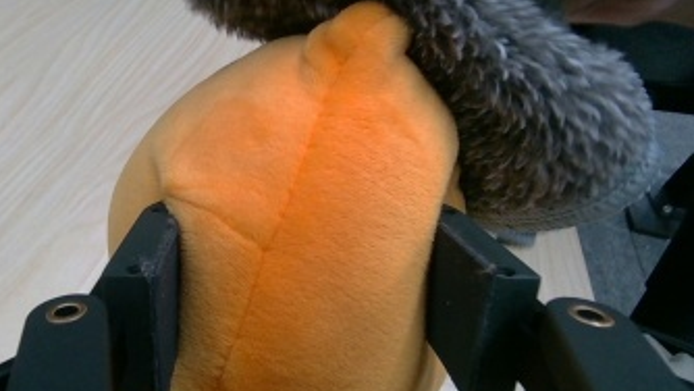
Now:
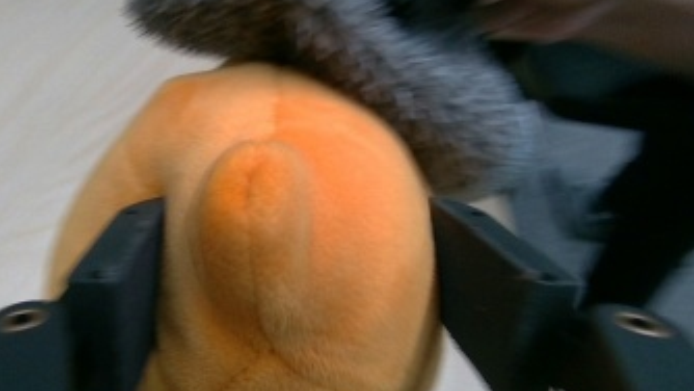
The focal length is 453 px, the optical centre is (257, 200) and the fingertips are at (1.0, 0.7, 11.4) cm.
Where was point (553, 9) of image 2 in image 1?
out of view
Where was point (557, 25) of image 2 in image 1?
[630, 9]
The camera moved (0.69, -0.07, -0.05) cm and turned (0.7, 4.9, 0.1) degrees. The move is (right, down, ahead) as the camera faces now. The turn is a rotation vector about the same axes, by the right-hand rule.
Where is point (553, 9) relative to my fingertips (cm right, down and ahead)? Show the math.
Match in image 1: out of view, so can't triangulate
Depth ≈ 19.7 cm
Right of the camera ≈ 13.0 cm
Down from the camera ≈ -8.4 cm
Offset = (right, down, depth) - fingertips = (13.0, -8.4, 19.7) - (1.0, 0.7, 11.4) = (12.0, -9.1, 8.3) cm
Between the fingers? no
